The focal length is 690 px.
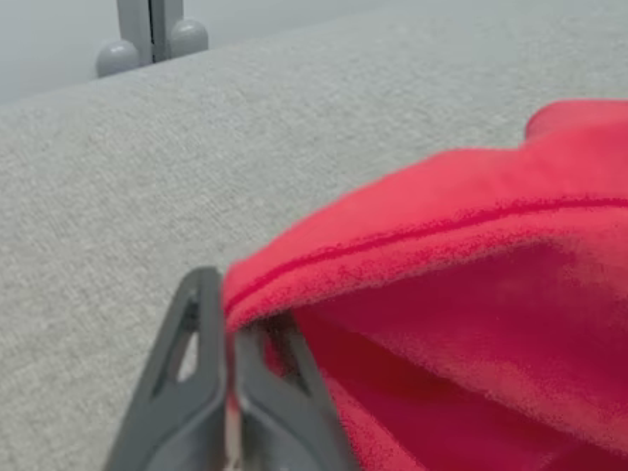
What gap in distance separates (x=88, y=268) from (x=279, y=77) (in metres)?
0.148

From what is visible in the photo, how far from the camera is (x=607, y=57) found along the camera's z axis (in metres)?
0.340

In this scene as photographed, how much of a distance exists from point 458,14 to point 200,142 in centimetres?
19.2

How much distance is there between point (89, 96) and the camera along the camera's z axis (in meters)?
0.310

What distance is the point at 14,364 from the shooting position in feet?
0.578

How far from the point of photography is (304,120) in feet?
0.926

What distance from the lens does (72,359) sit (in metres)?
0.179

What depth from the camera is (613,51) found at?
0.346 m

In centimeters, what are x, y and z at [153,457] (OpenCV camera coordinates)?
(-1.7, 2.3, 7.0)

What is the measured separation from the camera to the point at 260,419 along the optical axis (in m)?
0.077

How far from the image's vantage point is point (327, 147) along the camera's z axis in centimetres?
26.3

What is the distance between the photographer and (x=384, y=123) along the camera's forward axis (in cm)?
28.0

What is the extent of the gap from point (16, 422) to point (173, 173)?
0.111 metres

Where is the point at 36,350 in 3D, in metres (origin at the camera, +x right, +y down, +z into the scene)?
(-0.075, 0.031, 0.180)

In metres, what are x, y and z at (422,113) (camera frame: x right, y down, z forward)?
(0.043, -0.049, 0.287)
